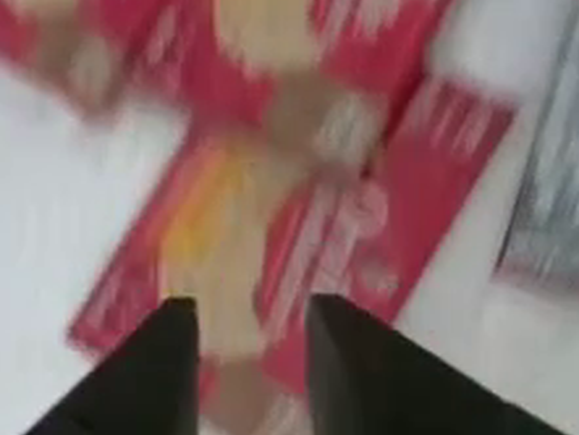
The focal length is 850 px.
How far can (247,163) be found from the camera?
0.318 meters

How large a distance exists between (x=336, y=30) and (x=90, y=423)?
26.5cm

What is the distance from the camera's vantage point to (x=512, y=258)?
31.7 cm

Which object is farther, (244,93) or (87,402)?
(244,93)

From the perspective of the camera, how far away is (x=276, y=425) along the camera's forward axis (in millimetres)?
311

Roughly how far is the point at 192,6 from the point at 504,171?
0.134 metres

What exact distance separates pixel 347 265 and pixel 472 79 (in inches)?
3.42

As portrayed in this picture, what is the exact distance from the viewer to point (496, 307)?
1.045 ft

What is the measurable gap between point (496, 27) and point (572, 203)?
73 mm

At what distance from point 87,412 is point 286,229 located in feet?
0.799

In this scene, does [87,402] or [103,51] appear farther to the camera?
[103,51]

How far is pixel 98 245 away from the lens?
341 millimetres

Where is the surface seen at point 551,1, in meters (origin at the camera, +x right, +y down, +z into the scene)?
(0.097, -0.082, 0.329)

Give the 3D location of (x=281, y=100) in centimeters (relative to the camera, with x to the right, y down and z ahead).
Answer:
(-0.4, -4.3, 31.7)

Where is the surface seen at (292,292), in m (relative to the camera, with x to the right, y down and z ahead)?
(0.000, 0.027, 0.311)

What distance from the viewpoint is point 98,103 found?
342 millimetres

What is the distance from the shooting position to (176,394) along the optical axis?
0.076 metres

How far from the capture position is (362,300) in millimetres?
308

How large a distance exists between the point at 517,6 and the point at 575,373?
0.136 m

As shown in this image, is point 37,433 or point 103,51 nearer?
point 37,433

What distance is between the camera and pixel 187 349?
0.278ft
